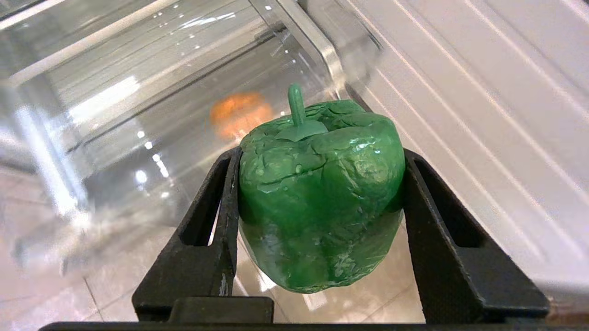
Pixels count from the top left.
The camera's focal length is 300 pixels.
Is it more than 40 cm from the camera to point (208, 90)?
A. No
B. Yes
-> B.
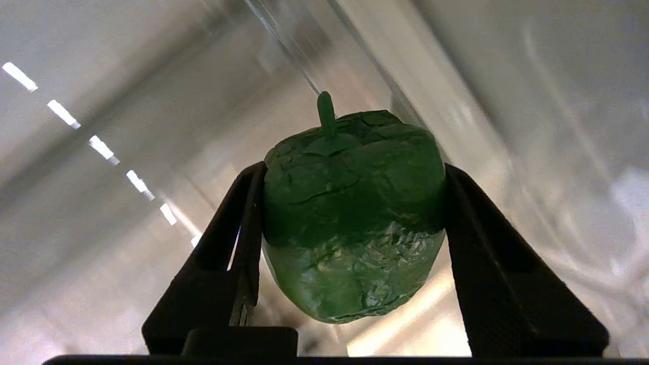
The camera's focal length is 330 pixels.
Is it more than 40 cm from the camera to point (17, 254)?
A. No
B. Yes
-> A.
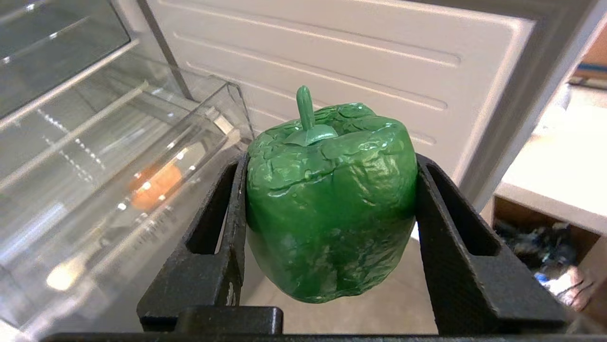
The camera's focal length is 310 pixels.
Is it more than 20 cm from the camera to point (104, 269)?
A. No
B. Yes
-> B.
